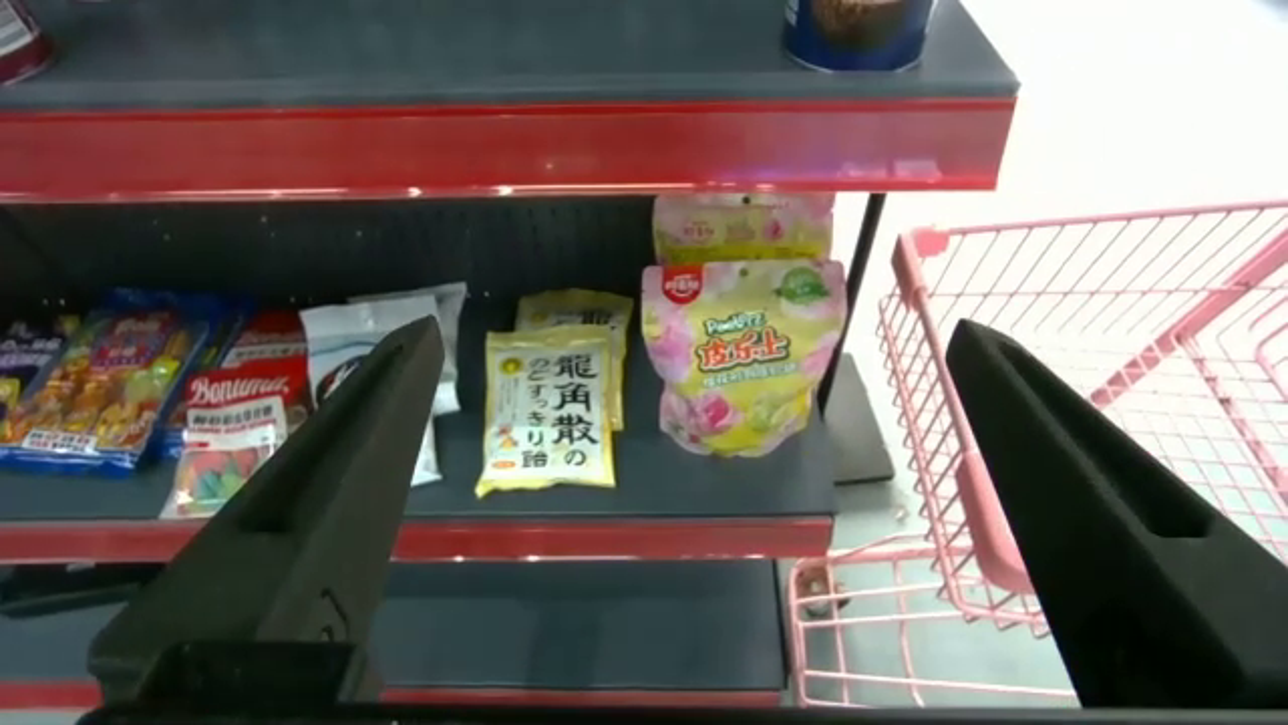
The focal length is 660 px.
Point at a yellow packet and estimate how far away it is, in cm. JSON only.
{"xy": [548, 431], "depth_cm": 65.1}
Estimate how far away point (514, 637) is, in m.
0.91
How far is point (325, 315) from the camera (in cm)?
68.8
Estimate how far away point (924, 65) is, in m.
0.30
